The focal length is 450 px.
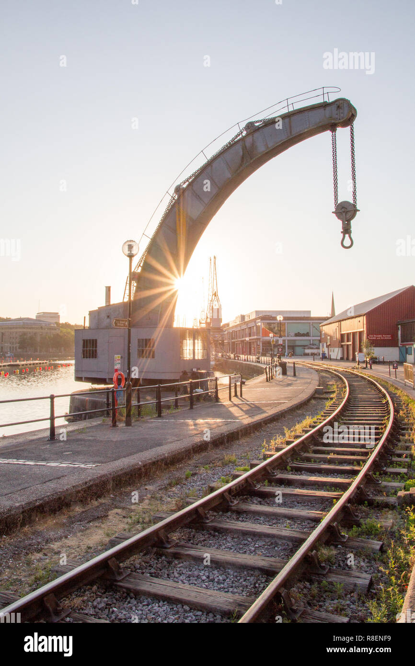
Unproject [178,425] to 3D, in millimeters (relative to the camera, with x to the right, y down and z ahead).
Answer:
(-776, 2428, 11922)

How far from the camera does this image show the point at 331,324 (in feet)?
227

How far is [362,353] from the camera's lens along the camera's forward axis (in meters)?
43.0

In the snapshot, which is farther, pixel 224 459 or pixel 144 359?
pixel 144 359

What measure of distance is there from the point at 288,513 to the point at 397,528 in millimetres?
1225

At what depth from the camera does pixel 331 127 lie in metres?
22.5

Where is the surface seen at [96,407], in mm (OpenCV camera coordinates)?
(-5871, 3943, 23969)

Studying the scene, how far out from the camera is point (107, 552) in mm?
4102

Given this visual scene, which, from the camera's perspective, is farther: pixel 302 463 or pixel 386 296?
pixel 386 296

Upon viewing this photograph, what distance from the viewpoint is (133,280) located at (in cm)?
2820

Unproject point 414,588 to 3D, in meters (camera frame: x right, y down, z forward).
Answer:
(1.56, 1.92, 3.41)

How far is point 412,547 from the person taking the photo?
14.6 feet

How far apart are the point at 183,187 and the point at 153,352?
9.98 m

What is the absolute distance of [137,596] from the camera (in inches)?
149

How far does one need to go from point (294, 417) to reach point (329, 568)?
10.5m

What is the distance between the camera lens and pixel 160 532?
4.66m

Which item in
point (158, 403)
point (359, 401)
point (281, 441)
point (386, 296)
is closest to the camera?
point (281, 441)

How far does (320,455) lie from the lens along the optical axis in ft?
27.7

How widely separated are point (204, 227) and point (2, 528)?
2349 centimetres

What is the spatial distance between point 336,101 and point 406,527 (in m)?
22.4

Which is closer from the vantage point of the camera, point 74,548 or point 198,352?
point 74,548

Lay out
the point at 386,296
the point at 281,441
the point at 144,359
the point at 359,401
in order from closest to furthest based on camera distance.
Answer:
the point at 281,441 < the point at 359,401 < the point at 144,359 < the point at 386,296

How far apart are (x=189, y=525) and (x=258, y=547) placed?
2.91 feet
